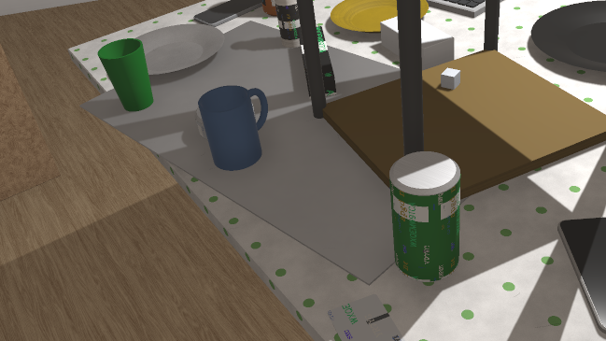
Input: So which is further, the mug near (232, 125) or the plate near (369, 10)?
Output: plate
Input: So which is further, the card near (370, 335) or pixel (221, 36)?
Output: pixel (221, 36)
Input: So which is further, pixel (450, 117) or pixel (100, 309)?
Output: pixel (100, 309)
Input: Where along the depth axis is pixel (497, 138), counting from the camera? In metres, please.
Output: 0.795
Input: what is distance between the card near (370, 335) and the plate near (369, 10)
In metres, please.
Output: 0.755
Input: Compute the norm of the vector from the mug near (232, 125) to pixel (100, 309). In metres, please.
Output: 1.376
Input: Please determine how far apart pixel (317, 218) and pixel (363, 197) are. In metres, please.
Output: 0.064
